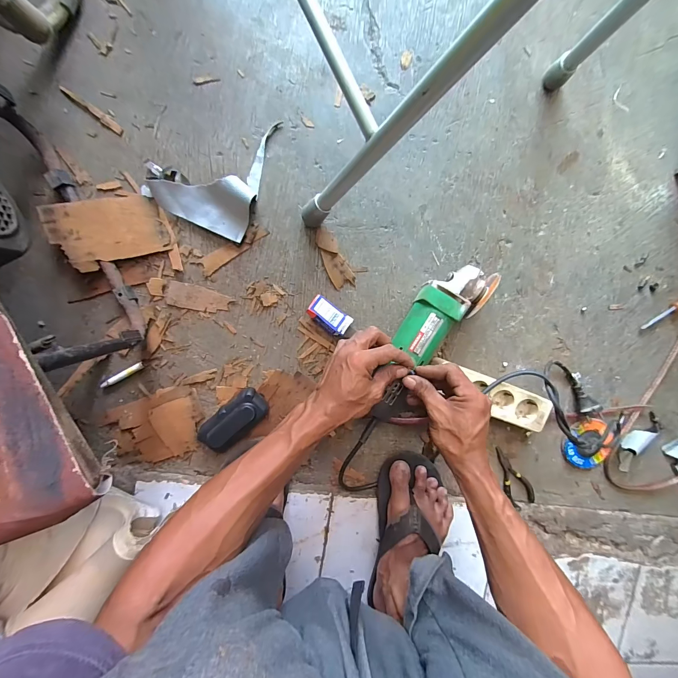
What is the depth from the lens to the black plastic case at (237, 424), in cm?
47.8
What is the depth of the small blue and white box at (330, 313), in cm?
47.9
